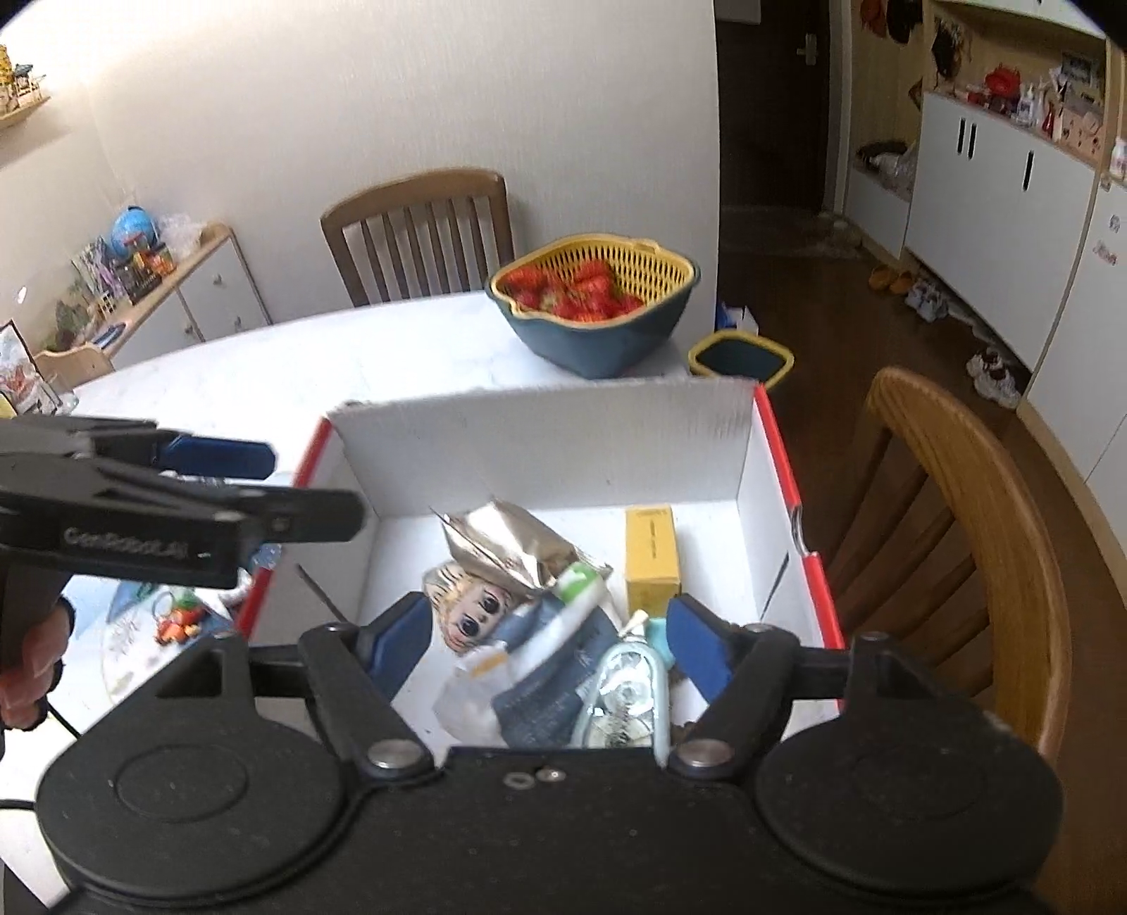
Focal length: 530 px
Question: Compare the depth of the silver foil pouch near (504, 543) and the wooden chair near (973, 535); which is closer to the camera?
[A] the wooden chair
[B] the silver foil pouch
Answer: [B]

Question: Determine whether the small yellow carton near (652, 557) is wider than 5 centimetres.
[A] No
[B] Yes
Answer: [A]

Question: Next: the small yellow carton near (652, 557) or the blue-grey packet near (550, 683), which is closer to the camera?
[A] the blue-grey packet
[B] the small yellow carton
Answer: [A]

